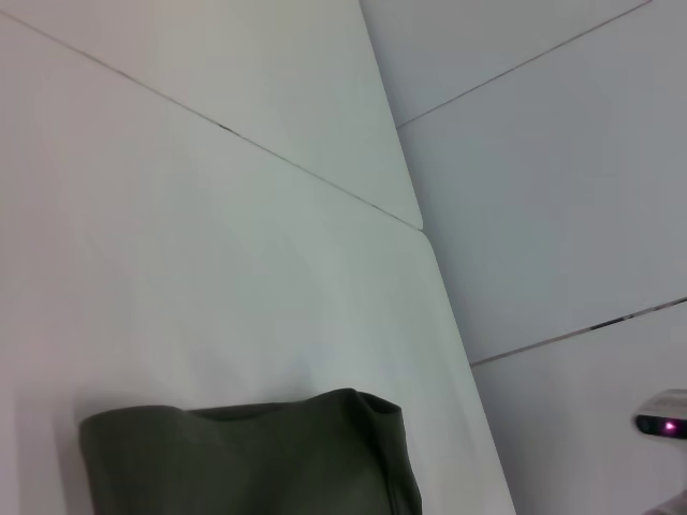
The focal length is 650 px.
(1) How much further from the camera does the point at (378, 43) appear to be than the point at (286, 155)? Roughly is fine.
Solution: 43 cm.
(2) What's the as-the-crow-flies distance from the point at (260, 216) to the point at (351, 82)? Roughly is fine.
Solution: 42 cm.
(3) depth of the point at (262, 114)
Roughly is fine.
Solution: 61 cm.
